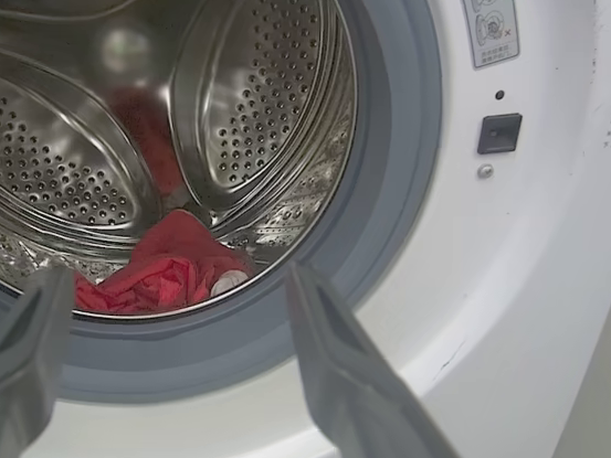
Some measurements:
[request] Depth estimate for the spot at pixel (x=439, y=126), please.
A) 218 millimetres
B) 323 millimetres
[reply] B) 323 millimetres
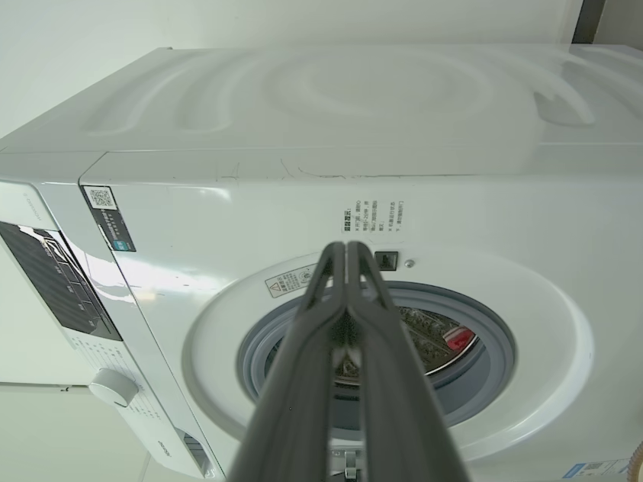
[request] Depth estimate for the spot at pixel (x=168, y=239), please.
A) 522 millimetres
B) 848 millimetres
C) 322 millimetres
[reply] C) 322 millimetres
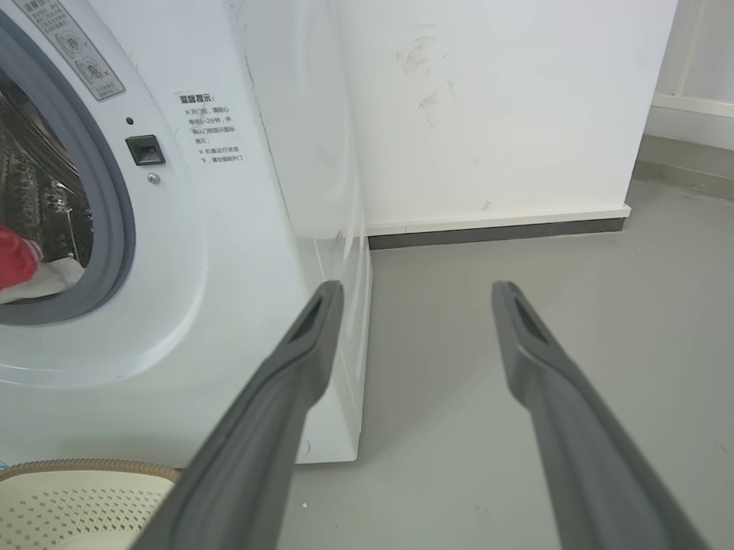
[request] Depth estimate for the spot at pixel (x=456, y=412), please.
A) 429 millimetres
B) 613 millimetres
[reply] B) 613 millimetres
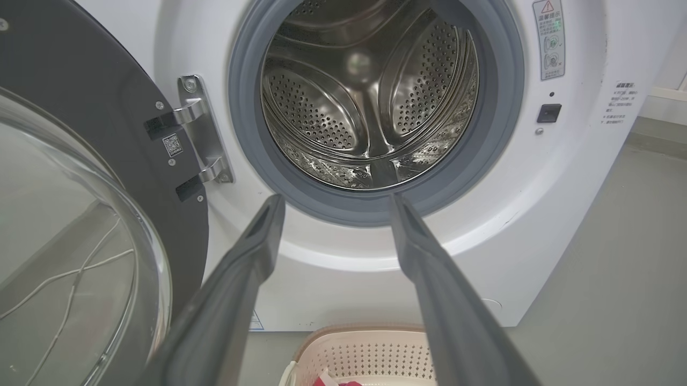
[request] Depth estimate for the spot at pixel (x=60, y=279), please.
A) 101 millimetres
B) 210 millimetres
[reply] B) 210 millimetres
